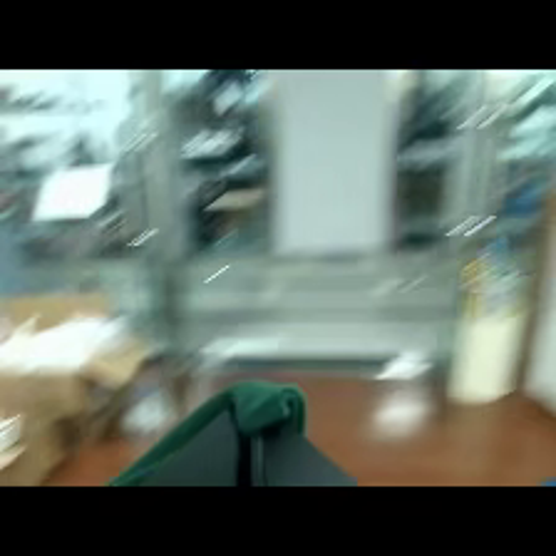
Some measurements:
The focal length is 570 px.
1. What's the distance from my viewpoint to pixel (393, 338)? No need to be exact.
About 61 inches.
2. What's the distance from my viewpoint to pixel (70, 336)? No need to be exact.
About 56 inches.
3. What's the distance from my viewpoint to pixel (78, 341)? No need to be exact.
About 55 inches.
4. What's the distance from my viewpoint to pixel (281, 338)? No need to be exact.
About 63 inches.
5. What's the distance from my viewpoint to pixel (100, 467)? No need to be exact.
About 44 inches.
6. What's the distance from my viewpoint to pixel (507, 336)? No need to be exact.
About 50 inches.
